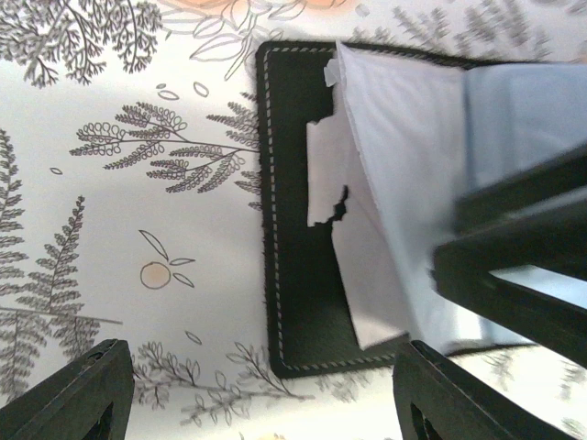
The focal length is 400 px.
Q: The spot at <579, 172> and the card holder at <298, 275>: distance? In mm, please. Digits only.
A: 83
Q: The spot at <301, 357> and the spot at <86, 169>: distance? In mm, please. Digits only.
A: 86
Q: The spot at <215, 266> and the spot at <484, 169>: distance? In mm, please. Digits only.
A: 101
